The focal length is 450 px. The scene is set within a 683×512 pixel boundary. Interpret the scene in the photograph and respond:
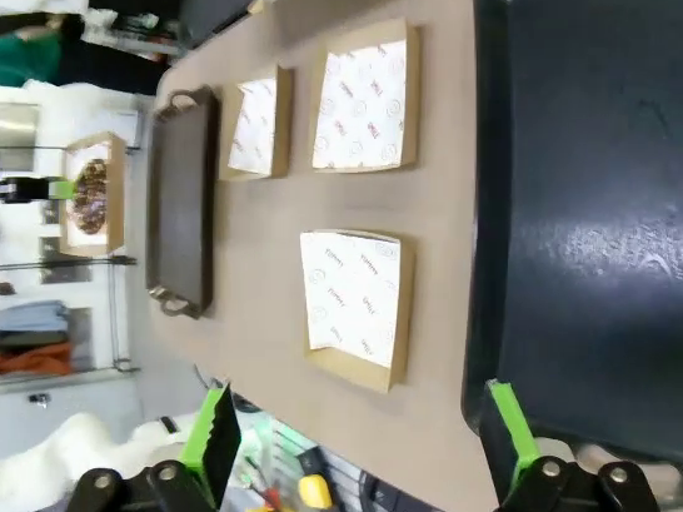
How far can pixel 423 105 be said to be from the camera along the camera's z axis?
0.40 metres

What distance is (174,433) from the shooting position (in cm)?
80.6

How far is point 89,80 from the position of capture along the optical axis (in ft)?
7.30

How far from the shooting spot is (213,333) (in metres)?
0.72

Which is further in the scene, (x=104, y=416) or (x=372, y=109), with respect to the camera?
(x=104, y=416)

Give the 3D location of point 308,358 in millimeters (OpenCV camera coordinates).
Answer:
(-37, 112, 488)

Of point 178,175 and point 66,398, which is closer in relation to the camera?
point 178,175

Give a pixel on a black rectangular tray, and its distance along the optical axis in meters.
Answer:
(623, 210), 0.265 meters

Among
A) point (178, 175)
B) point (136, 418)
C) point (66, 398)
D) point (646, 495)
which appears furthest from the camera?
point (136, 418)

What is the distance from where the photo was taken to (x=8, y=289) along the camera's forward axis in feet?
10.05

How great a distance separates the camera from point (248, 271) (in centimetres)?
62.6

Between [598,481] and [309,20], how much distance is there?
0.56 metres

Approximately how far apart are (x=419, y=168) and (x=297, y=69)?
9.37 inches

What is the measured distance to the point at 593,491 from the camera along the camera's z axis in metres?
0.08

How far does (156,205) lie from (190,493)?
2.961 feet

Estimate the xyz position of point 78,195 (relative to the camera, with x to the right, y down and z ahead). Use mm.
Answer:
(-332, -77, 505)

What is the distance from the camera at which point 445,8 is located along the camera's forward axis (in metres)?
0.37

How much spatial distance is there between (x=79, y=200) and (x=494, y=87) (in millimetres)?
488
